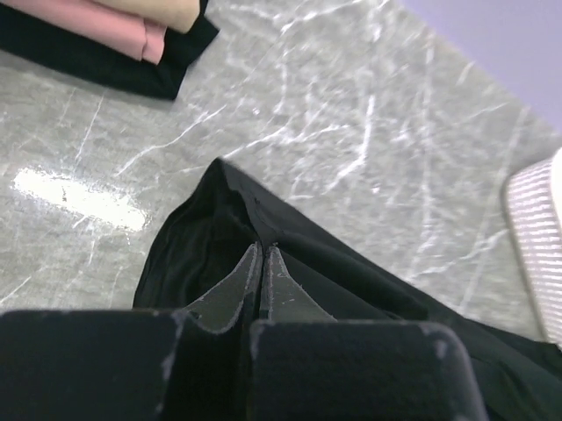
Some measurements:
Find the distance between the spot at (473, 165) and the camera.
52.2 cm

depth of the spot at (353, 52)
44.6 cm

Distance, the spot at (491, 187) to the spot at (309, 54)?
35.3 cm

